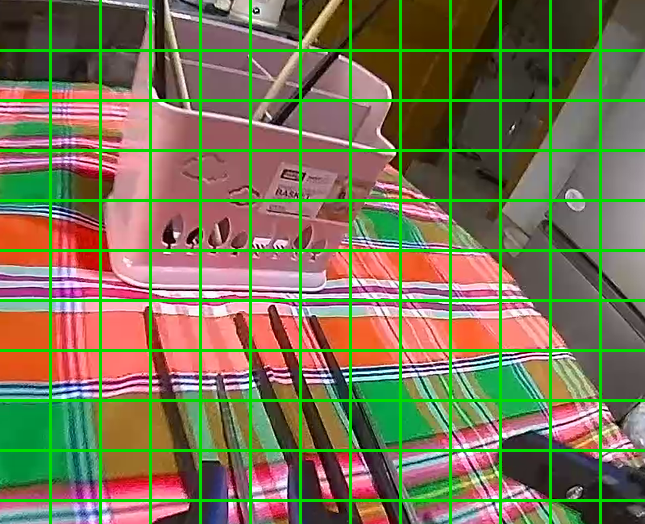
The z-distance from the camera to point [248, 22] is 127.6 centimeters.
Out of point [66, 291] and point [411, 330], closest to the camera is point [66, 291].
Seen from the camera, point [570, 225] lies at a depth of 113.5 centimeters.
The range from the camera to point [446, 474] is 25.0 centimeters.
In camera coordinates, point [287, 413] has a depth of 24.0 centimeters.
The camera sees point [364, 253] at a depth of 40.9 centimeters.
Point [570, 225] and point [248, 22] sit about 99.8 centimeters from each other.
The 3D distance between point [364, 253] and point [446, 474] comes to 20.4 centimeters.
